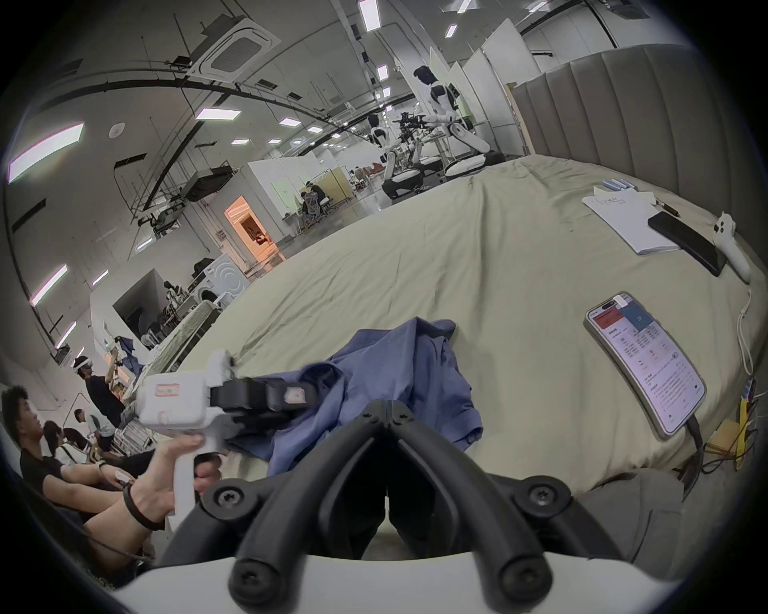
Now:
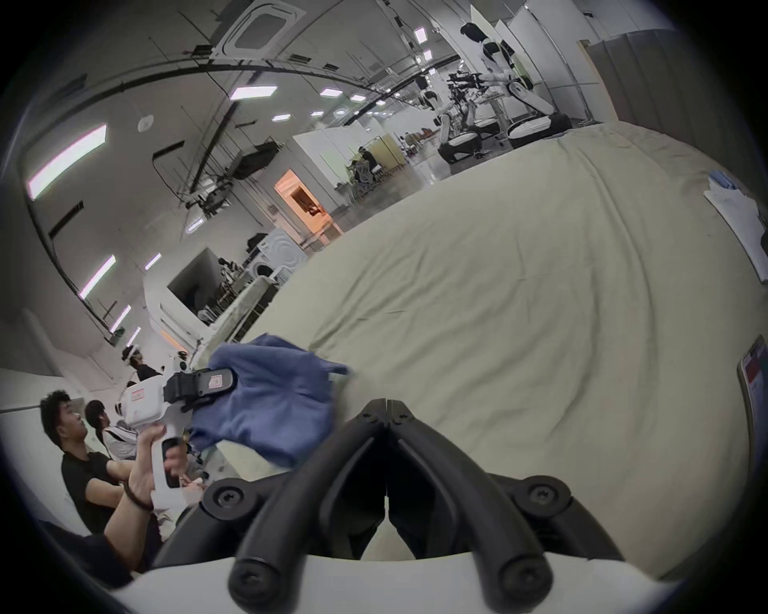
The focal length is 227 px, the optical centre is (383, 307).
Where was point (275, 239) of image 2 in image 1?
[221, 265]
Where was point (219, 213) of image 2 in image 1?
[169, 234]
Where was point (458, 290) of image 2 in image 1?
[351, 297]
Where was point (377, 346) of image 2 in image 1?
[290, 340]
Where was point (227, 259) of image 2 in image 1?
[173, 282]
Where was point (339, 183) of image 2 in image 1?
[287, 213]
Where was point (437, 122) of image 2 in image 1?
[383, 159]
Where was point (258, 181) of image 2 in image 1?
[209, 205]
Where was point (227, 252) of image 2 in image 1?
[173, 275]
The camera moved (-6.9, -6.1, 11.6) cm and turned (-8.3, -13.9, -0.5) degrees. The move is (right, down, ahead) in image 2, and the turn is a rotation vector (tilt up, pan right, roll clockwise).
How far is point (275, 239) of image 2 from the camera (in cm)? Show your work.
Same point in image 1: (221, 265)
Lens distortion: too large to triangulate
Depth ≈ 278.1 cm
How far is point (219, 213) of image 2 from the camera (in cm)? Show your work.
Same point in image 1: (169, 234)
Lens distortion: too large to triangulate
Depth ≈ 609.2 cm
